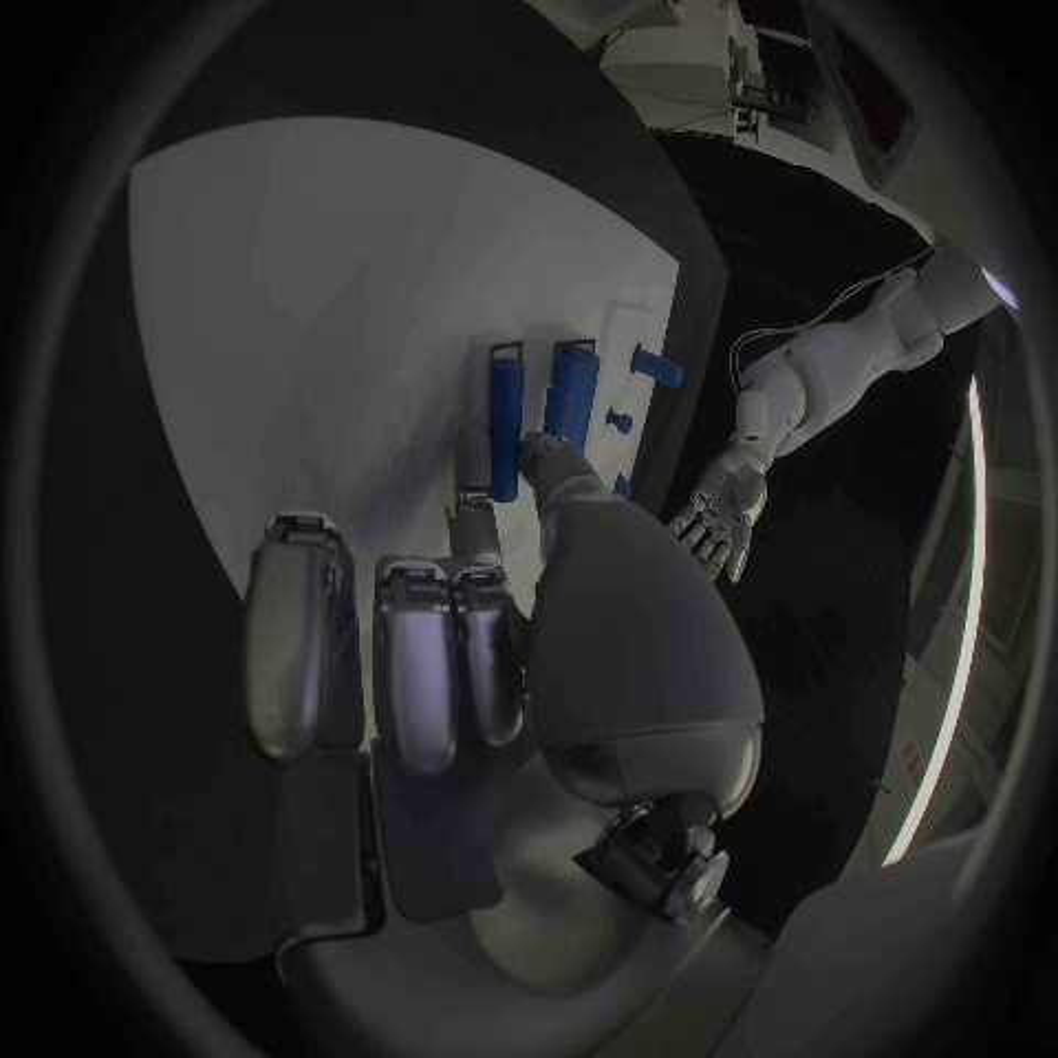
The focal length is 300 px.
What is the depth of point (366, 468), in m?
0.108
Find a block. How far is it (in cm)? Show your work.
Pixel: (571, 391)
Endpoints: (547, 390), (593, 397)
Size in the image = sqrt((593 - 547)^2 + (397 - 390)^2) = 47 px
Real size ≈ 2.4 cm
Distance from the camera = focal length * real size / size in the image = 300 * 2.4 / 47 = 15.3 cm
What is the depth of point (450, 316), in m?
0.108
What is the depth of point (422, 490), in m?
0.134
